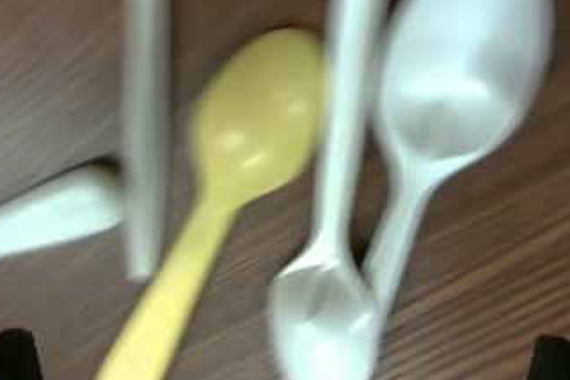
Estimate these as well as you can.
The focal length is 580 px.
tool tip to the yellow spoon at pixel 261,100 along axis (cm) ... 7.7
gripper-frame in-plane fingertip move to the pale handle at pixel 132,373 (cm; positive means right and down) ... (-5.4, 8.8)
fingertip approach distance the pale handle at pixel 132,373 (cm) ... 8.2
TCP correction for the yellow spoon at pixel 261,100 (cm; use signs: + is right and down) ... (-0.6, -1.8)
